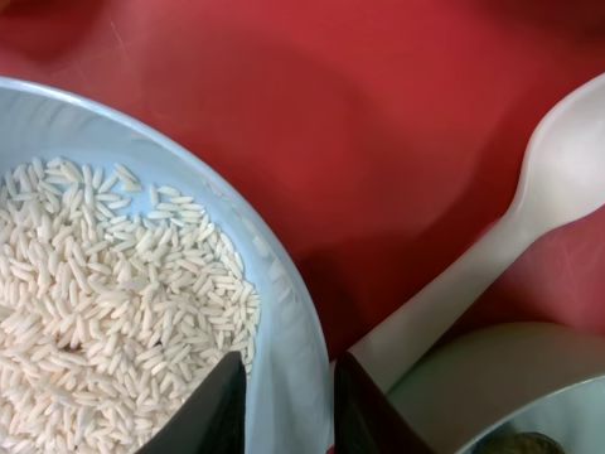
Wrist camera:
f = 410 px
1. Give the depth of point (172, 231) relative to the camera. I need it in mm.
106
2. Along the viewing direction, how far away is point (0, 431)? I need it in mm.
101
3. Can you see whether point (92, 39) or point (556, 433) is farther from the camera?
point (556, 433)
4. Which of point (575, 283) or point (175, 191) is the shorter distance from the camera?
point (175, 191)
